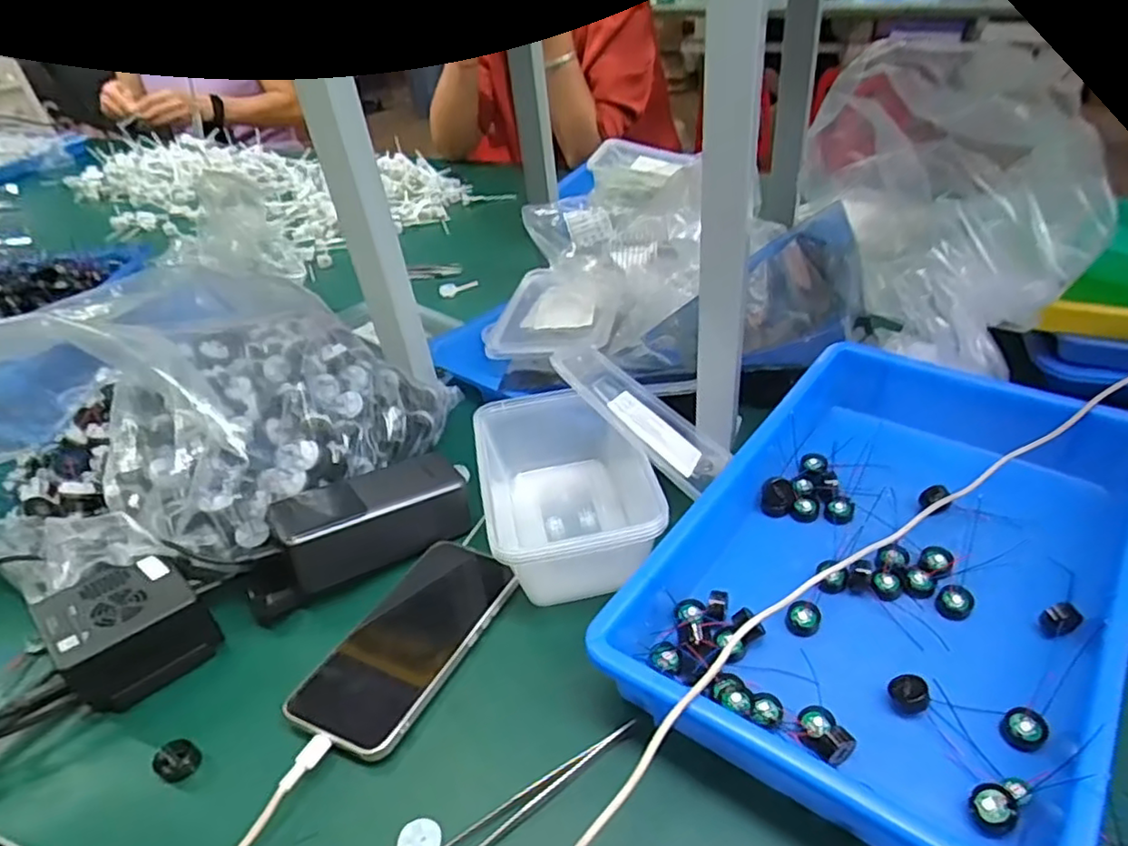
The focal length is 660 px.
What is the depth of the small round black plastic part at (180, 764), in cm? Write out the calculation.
Opposite edges: (160, 778), (194, 743)
Physical size ≈ 2.8 cm
Size in the image = √((194 − 160)² + (778 − 743)²) = 49 px
Depth = focal length × physical size / size in the image = 660 × 2.8 / 49 = 37.7 cm
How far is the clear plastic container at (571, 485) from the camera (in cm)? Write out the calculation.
Opposite edges: (568, 390), (568, 603)
Physical size ≈ 15.7 cm
Size in the image = 603 − 390 = 213 px
Depth = focal length × physical size / size in the image = 660 × 15.7 / 213 = 48.6 cm
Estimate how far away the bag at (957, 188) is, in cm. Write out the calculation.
Opposite edges: (957, 41), (959, 370)
Physical size ≈ 27.5 cm
Size in the image = √((959 − 957)² + (370 − 41)²) = 329 px
Depth = focal length × physical size / size in the image = 660 × 27.5 / 329 = 55.2 cm
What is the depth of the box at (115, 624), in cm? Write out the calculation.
Opposite edges: (56, 670), (192, 588)
Physical size ≈ 10.2 cm
Size in the image = √((192 − 56)² + (670 − 588)²) = 159 px
Depth = focal length × physical size / size in the image = 660 × 10.2 / 159 = 42.3 cm
